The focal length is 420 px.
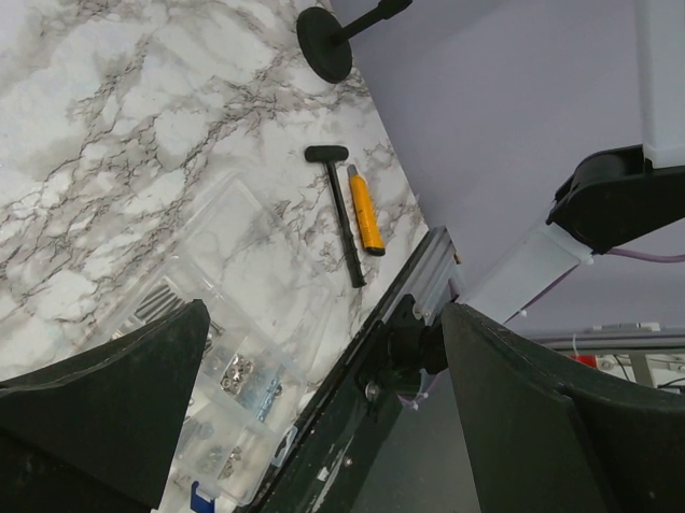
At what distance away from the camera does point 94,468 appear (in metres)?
0.081

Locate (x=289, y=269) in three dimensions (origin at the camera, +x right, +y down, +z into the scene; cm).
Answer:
(-6.5, 1.6, 51.5)

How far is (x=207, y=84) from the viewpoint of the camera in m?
0.463

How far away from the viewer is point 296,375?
1.622ft

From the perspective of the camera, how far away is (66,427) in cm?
7.3

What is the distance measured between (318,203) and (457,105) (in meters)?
0.315

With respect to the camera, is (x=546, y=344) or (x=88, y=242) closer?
(x=88, y=242)

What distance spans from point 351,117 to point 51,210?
0.457m

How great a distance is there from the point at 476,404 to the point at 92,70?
0.416 metres

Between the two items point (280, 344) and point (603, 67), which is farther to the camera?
point (603, 67)

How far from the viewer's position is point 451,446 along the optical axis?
742mm

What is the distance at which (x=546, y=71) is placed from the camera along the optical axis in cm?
61.8

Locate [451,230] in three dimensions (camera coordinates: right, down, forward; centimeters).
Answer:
(22.0, -5.2, 84.7)

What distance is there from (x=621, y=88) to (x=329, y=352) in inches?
21.55

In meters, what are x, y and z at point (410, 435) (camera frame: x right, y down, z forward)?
(0.107, 0.280, 0.655)

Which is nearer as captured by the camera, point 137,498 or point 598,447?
point 598,447

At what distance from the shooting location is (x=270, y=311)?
1.584ft

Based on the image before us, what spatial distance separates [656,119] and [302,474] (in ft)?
1.603

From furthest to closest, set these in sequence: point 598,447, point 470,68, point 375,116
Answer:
1. point 375,116
2. point 470,68
3. point 598,447

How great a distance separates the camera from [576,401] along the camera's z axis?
67 millimetres

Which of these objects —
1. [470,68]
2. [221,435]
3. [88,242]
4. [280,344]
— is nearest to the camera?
[88,242]

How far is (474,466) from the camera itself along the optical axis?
0.379 ft

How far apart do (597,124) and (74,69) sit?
0.664 m
